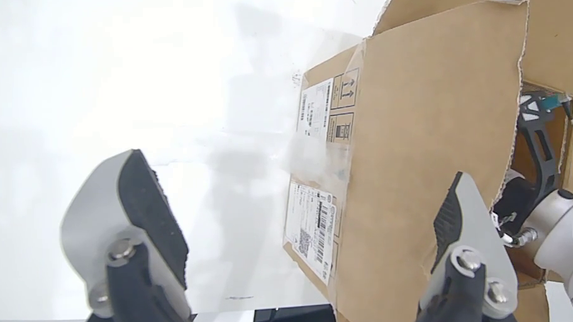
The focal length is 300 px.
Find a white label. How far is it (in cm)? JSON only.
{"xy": [315, 101], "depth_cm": 33.9}
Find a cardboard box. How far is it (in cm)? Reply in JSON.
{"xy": [455, 68], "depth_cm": 16.7}
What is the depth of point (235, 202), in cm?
38.3
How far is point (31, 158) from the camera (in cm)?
30.2
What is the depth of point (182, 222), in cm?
36.3
